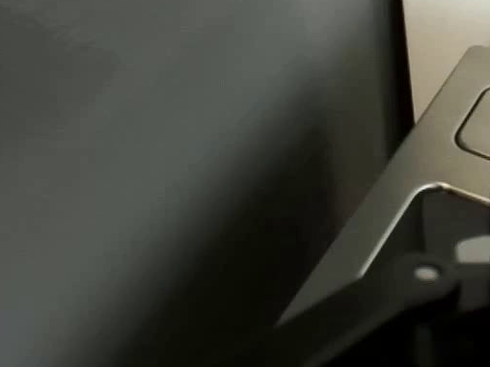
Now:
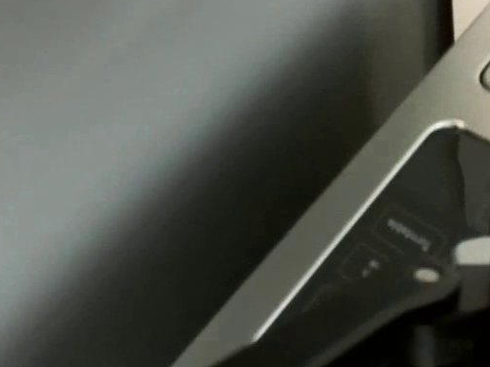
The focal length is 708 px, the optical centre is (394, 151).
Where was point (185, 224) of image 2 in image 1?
[165, 312]
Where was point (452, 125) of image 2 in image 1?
[437, 186]
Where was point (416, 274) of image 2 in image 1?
on the gripper
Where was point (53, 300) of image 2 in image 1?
out of view
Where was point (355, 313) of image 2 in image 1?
on the gripper
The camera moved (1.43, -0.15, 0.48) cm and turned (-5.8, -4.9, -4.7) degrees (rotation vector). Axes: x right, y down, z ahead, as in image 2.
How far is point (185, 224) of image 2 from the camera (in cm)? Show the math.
Match in image 1: (165, 312)
Lens distortion: small
Corrected for the turn = (165, 312) rotated by (5.8, 4.9, 4.7) degrees = (224, 219)
Parallax in x = 224 - 185 = 39 px
Pixels from centre = 224 - 394 = -170 px
Depth = (focal length * move right - pixels from centre * move ahead) / parallax = (708 * 1.43 - (-170) * 0.48) / 39 = (1012.44 - (-81.6)) / 39 = 1094.04 / 39 = 28.1 cm
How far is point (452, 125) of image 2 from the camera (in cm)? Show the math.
Match in image 1: (437, 186)
Lens distortion: small
Corrected for the turn = (437, 186) rotated by (5.8, 4.9, 4.7) degrees = (498, 120)
Parallax in x = 498 - 452 = 46 px
Pixels from centre = 498 - 394 = 104 px
Depth = (focal length * move right - pixels from centre * move ahead) / parallax = (708 * 1.43 - 104 * 0.48) / 46 = (1012.44 - 49.92) / 46 = 962.52 / 46 = 20.9 cm
